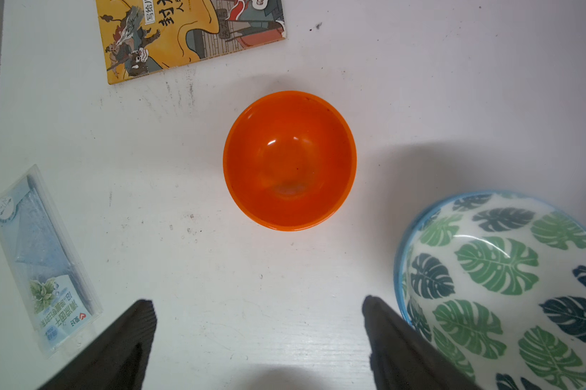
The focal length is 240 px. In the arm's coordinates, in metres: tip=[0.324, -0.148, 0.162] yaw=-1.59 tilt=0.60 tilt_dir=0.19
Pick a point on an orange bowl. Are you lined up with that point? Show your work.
Orange bowl: at (289, 160)
Spot straight below the gripper: (280, 243)
Gap right in the picture ≈ 0.010 m
Gap up in the picture ≈ 0.081 m
Picture right, in the arm's axes = (cos(yaw), sin(yaw)) = (cos(-1.59), sin(-1.59)) = (-0.019, -1.000)
Picture up, in the arm's axes = (-sin(yaw), cos(yaw)) = (1.000, -0.019)
Move = gap right · picture right + gap up · picture up = 0.010 · (-0.019, -1.000) + 0.081 · (1.000, -0.019) = (0.081, -0.012) m
Goal = tip + move = (0.324, -0.148) + (0.081, -0.012) = (0.405, -0.160) m
Distance to move = √(0.081² + (-0.012)²) = 0.082 m
Lined up (within 0.02 m)? 0.082 ≥ 0.02, so no
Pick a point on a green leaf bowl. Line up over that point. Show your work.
Green leaf bowl: at (502, 280)
Spot straight below the gripper: (280, 243)
Gap right in the picture ≈ 0.177 m
Gap up in the picture ≈ -0.019 m
Picture right, in the arm's axes = (cos(yaw), sin(yaw)) = (cos(-1.59), sin(-1.59)) = (-0.019, -1.000)
Picture up, in the arm's axes = (-sin(yaw), cos(yaw)) = (1.000, -0.019)
Move = gap right · picture right + gap up · picture up = 0.177 · (-0.019, -1.000) + (-0.019) · (1.000, -0.019) = (-0.022, -0.177) m
Goal = tip + move = (0.324, -0.148) + (-0.022, -0.177) = (0.302, -0.325) m
Distance to move = √((-0.022)² + (-0.177)²) = 0.178 m
Lined up before moving (within 0.02 m)? 0.178 ≥ 0.02, so no
